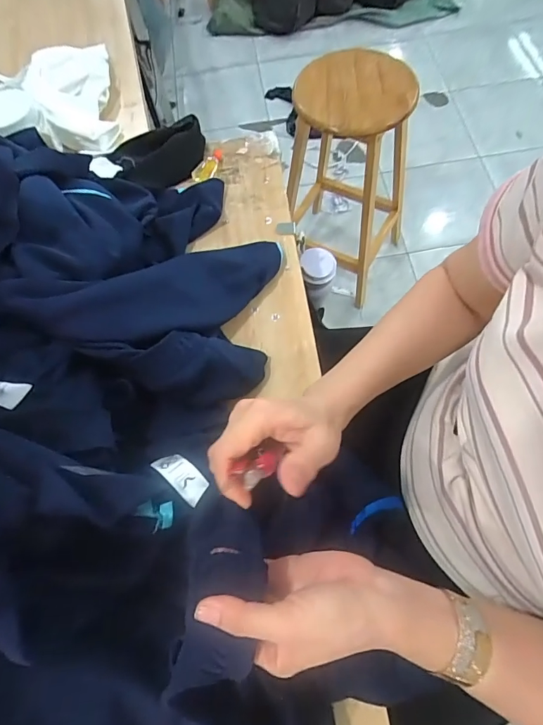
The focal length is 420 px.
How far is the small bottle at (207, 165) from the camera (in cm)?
69.2
